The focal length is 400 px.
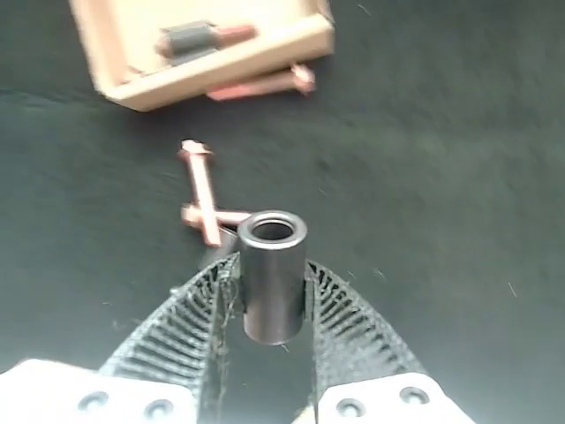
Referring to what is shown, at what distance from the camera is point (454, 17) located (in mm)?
282

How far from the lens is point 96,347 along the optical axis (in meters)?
0.310

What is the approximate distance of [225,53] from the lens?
0.855 ft

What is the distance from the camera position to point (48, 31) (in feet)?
1.026

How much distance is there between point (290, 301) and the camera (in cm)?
11.8

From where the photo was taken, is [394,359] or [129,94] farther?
[129,94]

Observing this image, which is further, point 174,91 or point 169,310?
point 174,91

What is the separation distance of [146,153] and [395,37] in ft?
0.663

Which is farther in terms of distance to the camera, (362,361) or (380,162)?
(380,162)

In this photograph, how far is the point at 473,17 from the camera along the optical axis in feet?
0.921

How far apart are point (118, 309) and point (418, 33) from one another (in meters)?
0.301

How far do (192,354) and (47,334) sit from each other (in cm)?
28.7

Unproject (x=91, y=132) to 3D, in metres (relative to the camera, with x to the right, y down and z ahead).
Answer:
(-0.143, -0.056, 0.309)

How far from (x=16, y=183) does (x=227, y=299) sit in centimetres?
28.1

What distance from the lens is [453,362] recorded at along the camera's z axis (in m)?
0.279

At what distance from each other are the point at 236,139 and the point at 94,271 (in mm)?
150

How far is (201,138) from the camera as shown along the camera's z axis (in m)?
0.304

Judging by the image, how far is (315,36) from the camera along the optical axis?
0.852 ft

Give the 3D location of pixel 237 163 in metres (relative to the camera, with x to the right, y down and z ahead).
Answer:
(-0.030, -0.032, 0.301)

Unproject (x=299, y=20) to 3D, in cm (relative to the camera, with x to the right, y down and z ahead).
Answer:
(1.5, -13.2, 28.8)

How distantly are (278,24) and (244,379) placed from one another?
26.0 cm
